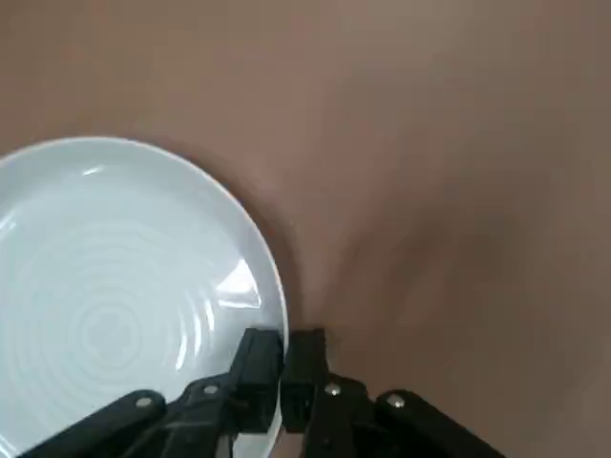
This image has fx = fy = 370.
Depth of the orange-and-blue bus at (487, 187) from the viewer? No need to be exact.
I don't see any orange-and-blue bus in this image.
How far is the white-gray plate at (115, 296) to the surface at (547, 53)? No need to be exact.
22cm.
